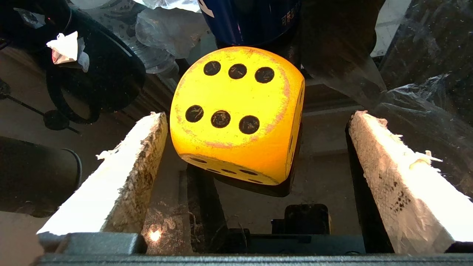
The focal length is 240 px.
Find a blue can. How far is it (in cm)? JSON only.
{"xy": [251, 20], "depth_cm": 14.3}
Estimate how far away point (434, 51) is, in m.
0.13
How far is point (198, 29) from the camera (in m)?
0.19
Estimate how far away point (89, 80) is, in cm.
20.2
